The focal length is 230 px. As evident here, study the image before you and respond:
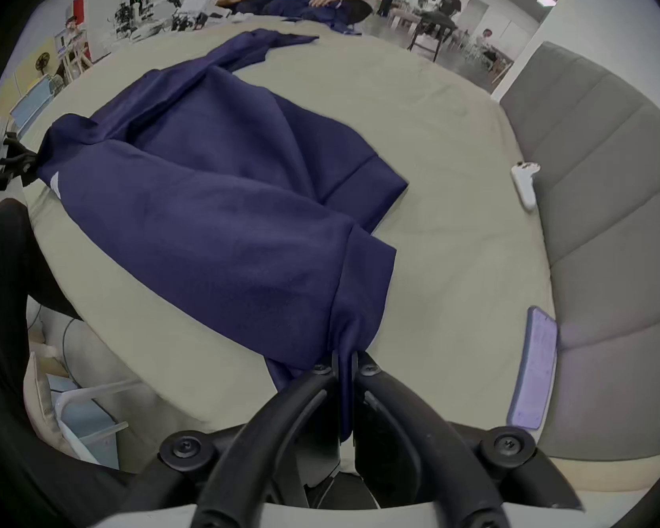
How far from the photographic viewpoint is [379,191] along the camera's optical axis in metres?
0.227

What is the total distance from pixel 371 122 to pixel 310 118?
0.101 metres

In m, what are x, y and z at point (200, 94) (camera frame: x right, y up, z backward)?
(-0.181, 0.226, -0.217)

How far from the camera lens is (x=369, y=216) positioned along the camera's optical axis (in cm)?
21.6

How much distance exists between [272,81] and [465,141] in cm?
37.2

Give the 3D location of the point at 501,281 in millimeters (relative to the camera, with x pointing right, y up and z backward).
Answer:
(216, -24, -231)

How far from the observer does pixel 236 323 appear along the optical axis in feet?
0.452

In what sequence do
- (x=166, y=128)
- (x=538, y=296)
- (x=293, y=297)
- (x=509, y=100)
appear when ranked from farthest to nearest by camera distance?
(x=509, y=100), (x=538, y=296), (x=166, y=128), (x=293, y=297)

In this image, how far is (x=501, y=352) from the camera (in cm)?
19.7

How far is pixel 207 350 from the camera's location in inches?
6.26

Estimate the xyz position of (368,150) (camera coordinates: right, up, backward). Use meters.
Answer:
(0.045, 0.135, -0.242)

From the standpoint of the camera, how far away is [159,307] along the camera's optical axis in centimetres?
16.2

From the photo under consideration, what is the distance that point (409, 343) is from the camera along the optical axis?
0.188 metres

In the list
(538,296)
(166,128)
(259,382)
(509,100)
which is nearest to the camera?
(259,382)

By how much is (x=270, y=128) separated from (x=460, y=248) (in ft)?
0.827

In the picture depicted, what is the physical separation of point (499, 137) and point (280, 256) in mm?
598

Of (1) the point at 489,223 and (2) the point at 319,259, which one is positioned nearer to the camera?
(2) the point at 319,259

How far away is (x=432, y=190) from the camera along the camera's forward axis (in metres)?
0.260

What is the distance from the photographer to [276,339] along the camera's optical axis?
13.3cm

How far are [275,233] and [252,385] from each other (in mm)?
120

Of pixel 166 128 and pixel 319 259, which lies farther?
pixel 166 128

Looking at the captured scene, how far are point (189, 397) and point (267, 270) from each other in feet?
0.419

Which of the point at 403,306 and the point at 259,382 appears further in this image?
the point at 403,306
